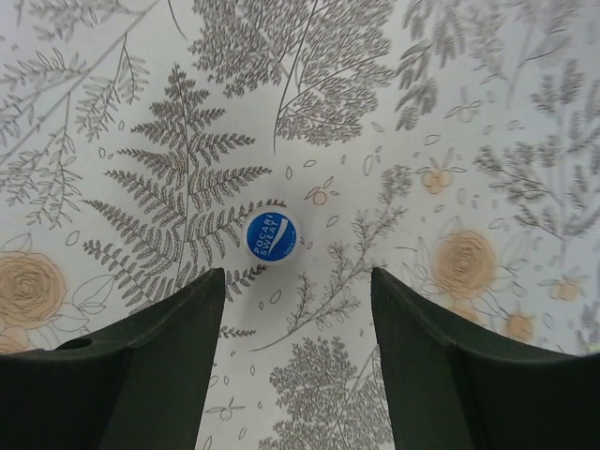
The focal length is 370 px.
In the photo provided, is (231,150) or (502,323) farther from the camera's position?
(502,323)

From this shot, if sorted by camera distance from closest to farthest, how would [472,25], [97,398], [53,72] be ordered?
1. [97,398]
2. [53,72]
3. [472,25]

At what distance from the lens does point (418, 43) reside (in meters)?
0.197

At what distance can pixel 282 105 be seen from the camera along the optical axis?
0.192m

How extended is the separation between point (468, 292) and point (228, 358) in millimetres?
143

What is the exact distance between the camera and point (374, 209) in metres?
0.204

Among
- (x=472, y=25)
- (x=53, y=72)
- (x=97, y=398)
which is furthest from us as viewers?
(x=472, y=25)

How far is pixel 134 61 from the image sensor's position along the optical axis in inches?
7.18

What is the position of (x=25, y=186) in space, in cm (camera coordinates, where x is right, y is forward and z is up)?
(-13.7, 18.2, 2.2)

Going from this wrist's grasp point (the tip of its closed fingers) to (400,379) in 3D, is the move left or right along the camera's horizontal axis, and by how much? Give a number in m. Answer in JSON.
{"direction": "right", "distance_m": 0.030}

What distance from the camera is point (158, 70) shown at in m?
0.184

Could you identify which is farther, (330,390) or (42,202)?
(330,390)

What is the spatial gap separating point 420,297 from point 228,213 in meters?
0.117

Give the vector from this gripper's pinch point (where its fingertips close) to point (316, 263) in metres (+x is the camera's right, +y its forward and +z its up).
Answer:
(0.010, 0.054, 0.000)

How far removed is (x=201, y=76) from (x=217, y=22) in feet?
0.092

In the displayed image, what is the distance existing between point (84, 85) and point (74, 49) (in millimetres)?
18

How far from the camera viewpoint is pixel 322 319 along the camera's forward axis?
0.207 meters

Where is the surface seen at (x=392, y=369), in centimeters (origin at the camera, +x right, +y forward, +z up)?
(2.9, 11.4, -4.4)

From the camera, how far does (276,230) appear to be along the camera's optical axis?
183mm

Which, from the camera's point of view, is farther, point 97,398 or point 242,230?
point 242,230

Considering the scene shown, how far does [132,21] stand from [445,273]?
0.699 feet

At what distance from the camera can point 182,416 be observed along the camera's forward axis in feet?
0.320

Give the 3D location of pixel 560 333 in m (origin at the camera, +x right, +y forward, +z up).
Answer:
(0.160, 0.225, -0.064)

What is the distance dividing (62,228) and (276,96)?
0.423 feet

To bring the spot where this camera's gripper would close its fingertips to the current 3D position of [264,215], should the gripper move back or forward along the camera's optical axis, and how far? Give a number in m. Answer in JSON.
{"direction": "forward", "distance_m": 0.033}

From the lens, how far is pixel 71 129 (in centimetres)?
18.2

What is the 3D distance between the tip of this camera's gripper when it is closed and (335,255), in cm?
5.8
